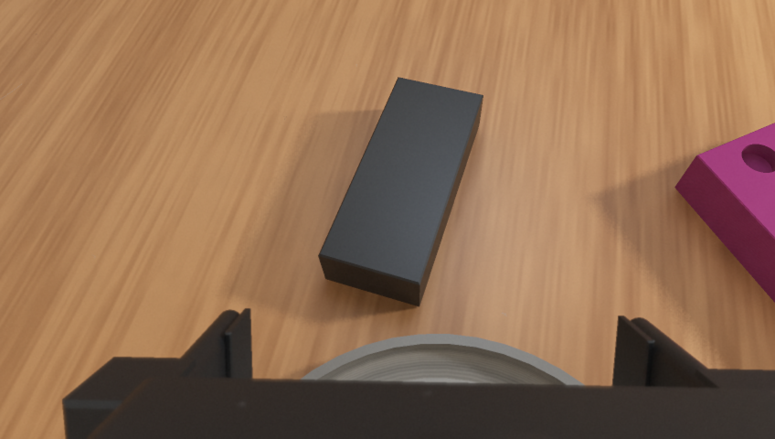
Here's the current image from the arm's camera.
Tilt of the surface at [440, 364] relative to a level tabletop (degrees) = 24
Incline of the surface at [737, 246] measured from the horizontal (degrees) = 90
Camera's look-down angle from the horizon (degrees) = 59
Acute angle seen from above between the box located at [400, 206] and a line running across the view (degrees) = 71
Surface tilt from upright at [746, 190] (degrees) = 90
